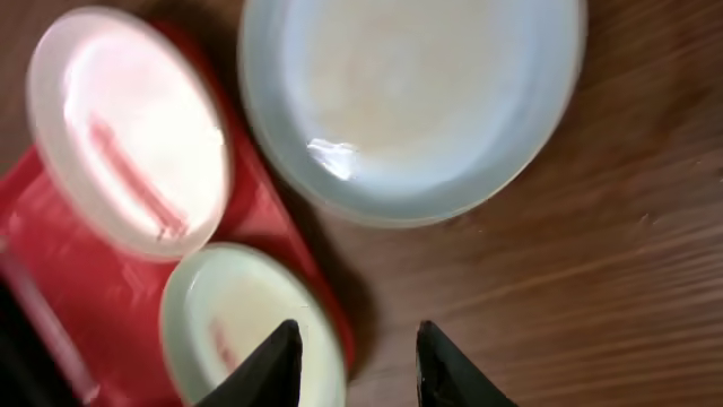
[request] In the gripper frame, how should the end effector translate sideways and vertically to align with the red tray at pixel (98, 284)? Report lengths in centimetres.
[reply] left by 27.3cm, down by 16.5cm
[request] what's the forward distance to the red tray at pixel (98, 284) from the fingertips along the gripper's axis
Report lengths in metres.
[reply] 0.236m
